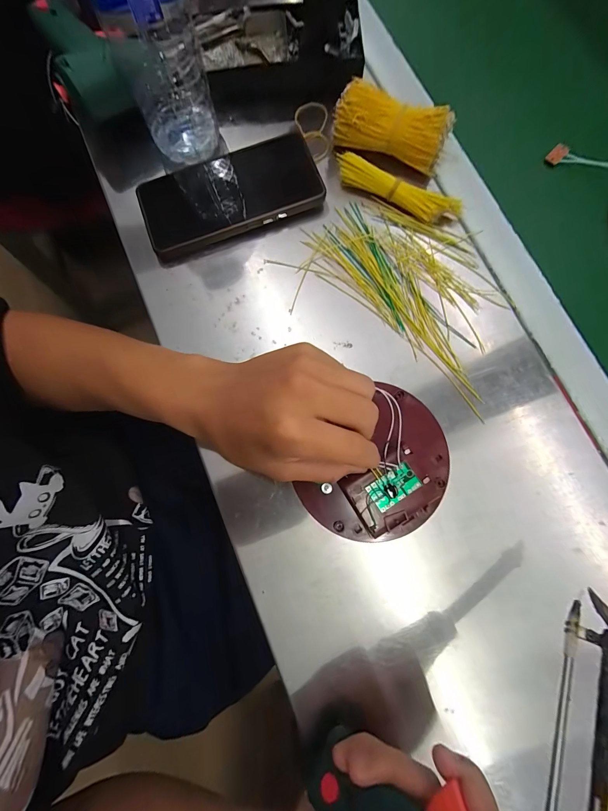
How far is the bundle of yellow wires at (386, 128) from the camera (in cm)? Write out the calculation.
Opposite edges: (335, 107), (444, 143)
True size ≈ 10.4 cm
Size in the image = √((444 − 335)² + (143 − 107)²) = 115 px
Focal length ≈ 310 px
Depth = focal length × true size / size in the image = 310 × 10.4 / 115 = 28.0 cm
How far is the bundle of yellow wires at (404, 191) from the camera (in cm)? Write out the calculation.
Opposite edges: (337, 165), (457, 219)
True size ≈ 11.9 cm
Size in the image = √((457 − 337)² + (219 − 165)²) = 132 px
Depth = focal length × true size / size in the image = 310 × 11.9 / 132 = 27.9 cm
